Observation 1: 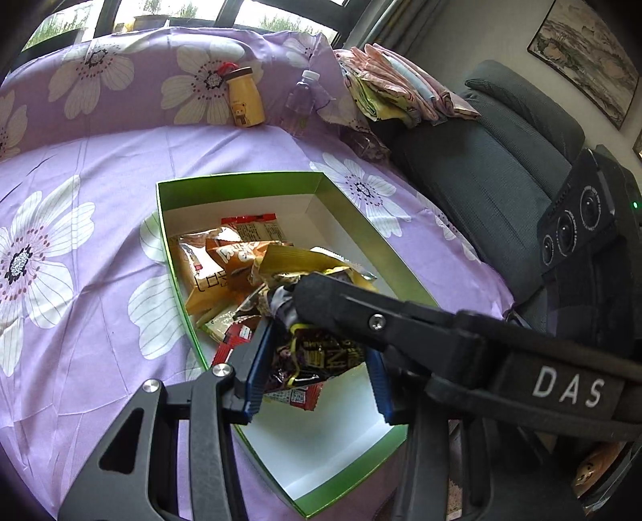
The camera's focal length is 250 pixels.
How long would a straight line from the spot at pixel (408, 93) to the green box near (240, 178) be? 594 millimeters
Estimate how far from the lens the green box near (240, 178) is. 234 millimeters
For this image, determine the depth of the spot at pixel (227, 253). 173 millimeters
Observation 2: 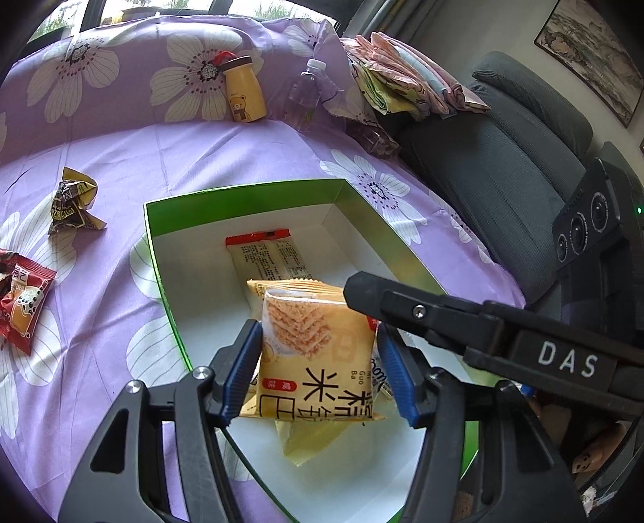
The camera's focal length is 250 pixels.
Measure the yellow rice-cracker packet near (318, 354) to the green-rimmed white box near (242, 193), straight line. 148 millimeters
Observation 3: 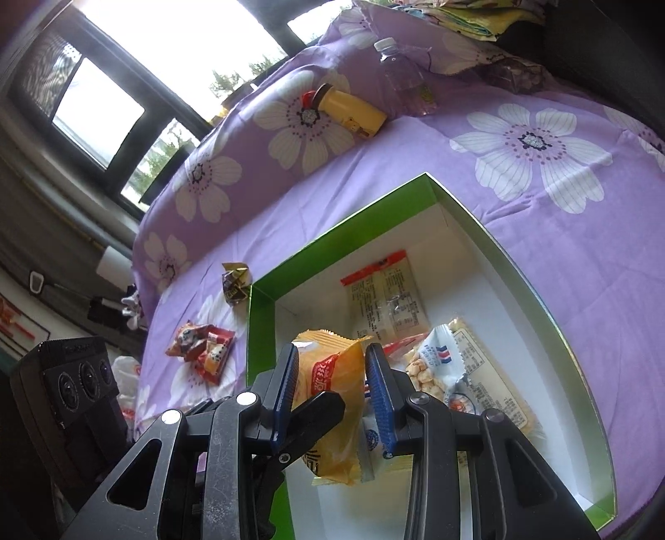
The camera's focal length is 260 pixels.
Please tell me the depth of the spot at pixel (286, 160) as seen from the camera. 499 millimeters
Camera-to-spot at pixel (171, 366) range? 427 millimeters
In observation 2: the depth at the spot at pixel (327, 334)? 98 millimeters
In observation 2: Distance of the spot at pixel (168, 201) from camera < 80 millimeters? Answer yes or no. no
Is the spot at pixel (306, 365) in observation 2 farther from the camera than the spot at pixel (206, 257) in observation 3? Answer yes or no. no
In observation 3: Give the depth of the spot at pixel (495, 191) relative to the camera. 218 millimeters
